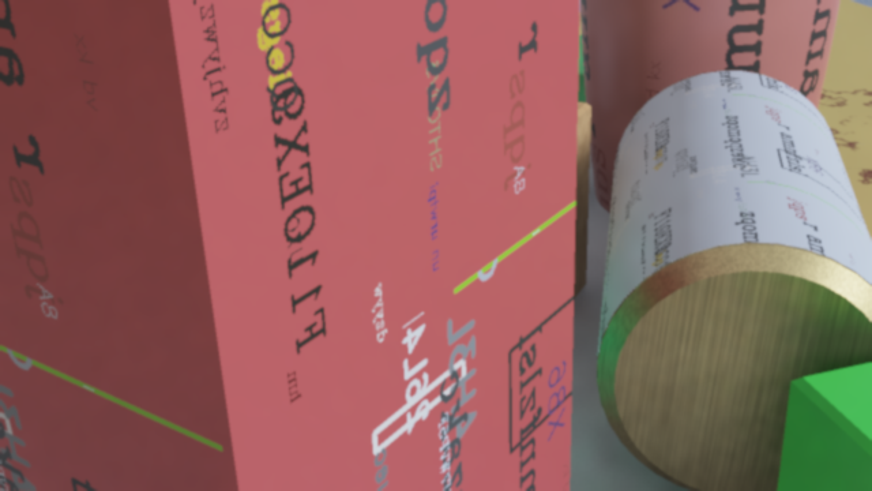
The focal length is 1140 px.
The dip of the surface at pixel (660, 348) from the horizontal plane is 90°.
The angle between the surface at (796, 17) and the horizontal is 87°.
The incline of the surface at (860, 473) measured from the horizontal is 90°.
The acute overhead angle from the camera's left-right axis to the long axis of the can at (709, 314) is 80°.
